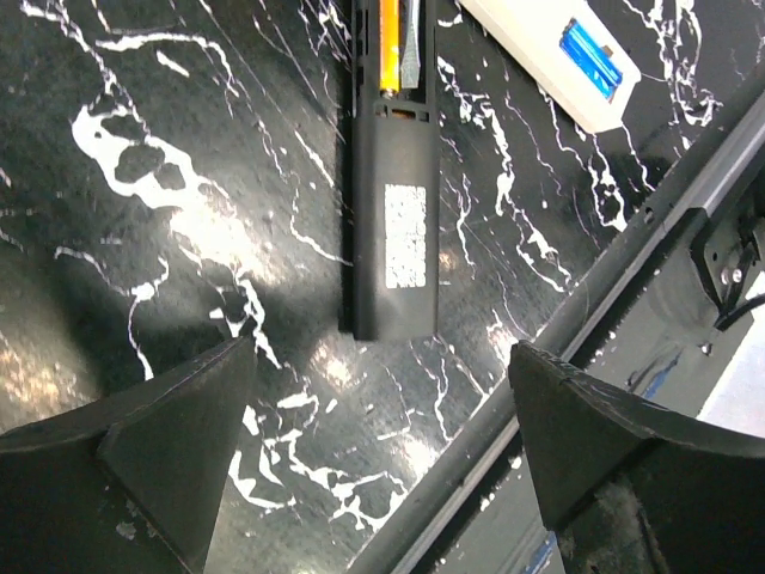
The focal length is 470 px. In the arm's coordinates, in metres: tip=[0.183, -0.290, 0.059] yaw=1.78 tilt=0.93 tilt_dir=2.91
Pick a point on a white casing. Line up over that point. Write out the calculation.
White casing: at (527, 26)
Going straight down, the gripper lands at: (320, 331)
Offset right in the picture ≈ 0.090 m
Offset up in the picture ≈ 0.135 m
Picture right, in the arm's axes = (cos(yaw), sin(yaw)) = (cos(1.78), sin(1.78)) = (-0.208, 0.978)
Picture up, in the arm's axes = (-sin(yaw), cos(yaw)) = (-0.978, -0.208)
Move = offset right × picture right + offset up × picture up = 0.090 × (-0.208, 0.978) + 0.135 × (-0.978, -0.208) = (-0.151, 0.060) m
Target = tip + move = (0.183, -0.290) + (-0.151, 0.060) = (0.032, -0.230) m
Length of the move = √((-0.151)² + 0.060²) = 0.162 m
Already lined up (within 0.02 m)? 0.162 ≥ 0.02, so no
